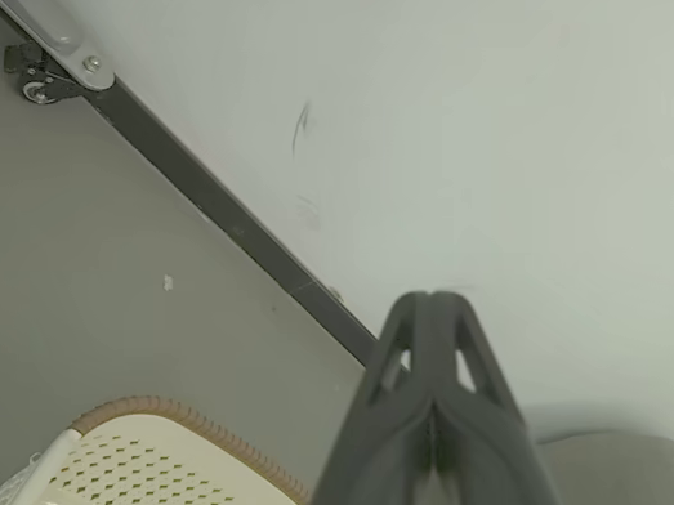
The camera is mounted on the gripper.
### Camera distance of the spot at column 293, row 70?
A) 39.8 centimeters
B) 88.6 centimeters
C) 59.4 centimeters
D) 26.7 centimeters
C)

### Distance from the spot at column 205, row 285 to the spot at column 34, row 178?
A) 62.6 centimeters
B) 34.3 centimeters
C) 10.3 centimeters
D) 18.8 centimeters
D)

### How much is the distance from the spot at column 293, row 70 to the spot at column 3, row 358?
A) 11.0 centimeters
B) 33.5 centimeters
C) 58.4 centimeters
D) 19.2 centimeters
B)

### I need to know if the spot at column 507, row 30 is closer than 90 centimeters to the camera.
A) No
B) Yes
B)

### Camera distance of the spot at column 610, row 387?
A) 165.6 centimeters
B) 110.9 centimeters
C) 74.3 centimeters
C)

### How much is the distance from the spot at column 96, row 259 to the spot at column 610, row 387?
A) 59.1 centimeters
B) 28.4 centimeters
A)

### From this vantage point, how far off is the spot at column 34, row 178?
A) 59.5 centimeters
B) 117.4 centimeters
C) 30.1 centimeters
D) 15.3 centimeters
A)

